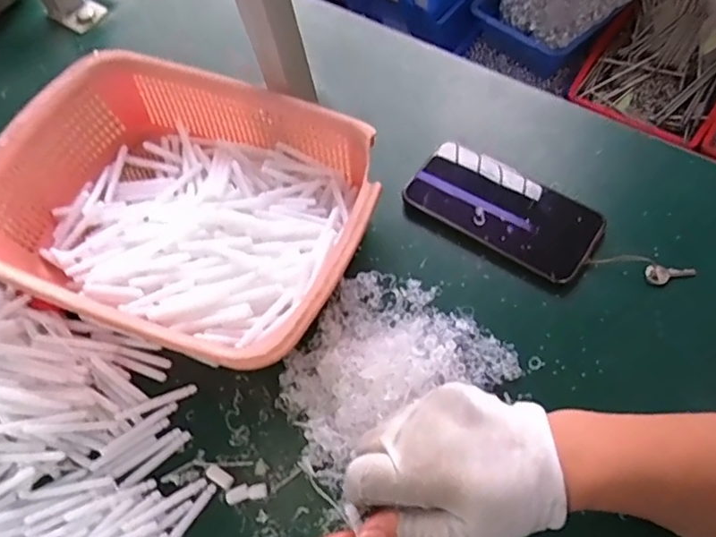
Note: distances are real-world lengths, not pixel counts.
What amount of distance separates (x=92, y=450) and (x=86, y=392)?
4.3 centimetres

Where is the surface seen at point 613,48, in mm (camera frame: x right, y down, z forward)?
(567, -484, 1260)

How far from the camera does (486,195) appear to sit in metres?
0.482

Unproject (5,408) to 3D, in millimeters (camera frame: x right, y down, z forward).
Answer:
(-248, 101, 445)

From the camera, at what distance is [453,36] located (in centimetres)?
130.6

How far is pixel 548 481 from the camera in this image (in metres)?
0.301

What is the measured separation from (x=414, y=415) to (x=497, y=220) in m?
0.206

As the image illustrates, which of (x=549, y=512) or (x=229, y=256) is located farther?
(x=229, y=256)

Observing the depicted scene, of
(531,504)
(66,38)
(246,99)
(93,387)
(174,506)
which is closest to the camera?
(531,504)

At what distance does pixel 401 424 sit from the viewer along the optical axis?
0.333m

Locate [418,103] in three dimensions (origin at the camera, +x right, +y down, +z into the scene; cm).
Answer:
(6.2, -16.1, 58.0)

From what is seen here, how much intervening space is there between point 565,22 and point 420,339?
108.3cm

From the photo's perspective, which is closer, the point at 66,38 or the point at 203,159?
the point at 203,159

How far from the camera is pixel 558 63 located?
1.266 meters

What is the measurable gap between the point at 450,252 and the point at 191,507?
0.270 m

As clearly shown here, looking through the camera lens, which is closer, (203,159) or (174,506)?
(174,506)

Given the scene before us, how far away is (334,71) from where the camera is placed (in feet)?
1.916

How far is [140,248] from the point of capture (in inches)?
19.33

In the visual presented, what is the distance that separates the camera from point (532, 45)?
1268 mm

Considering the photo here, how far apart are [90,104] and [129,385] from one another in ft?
0.806

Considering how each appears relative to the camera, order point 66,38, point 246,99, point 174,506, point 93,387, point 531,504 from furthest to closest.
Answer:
point 66,38, point 246,99, point 93,387, point 174,506, point 531,504

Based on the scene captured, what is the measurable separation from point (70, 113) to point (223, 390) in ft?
0.884

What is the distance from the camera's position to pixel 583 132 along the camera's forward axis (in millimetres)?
508
